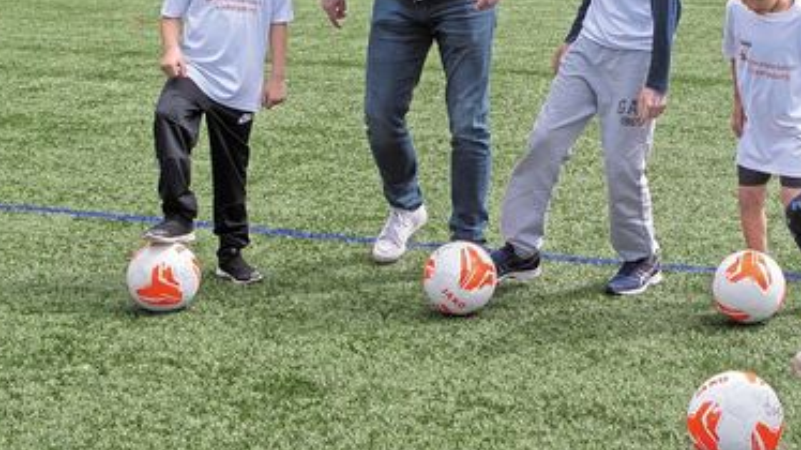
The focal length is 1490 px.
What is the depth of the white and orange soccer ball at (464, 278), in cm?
541.0
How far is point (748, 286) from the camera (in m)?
5.305
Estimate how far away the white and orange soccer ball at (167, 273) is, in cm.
544.5
